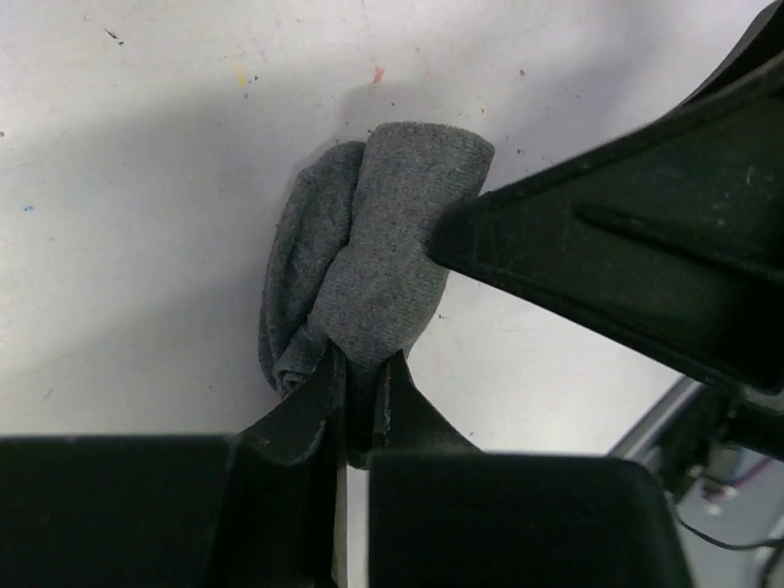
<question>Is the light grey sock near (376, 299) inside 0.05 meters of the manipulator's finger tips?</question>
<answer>yes</answer>
